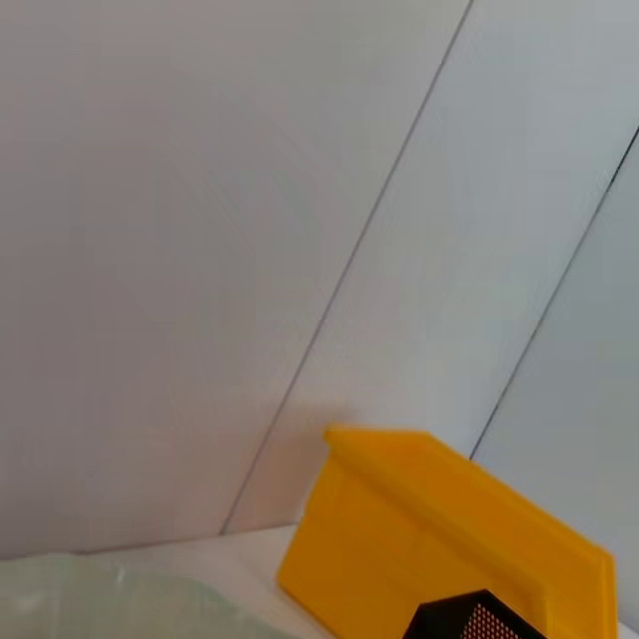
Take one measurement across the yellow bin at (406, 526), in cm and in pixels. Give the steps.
Real span ≈ 20.2 cm
Edge pixels: (296, 533), (575, 533)
Apparent span = 575 − 296 = 279 px
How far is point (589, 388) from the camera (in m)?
0.905
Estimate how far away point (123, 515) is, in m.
0.518
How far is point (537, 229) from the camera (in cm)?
81.5
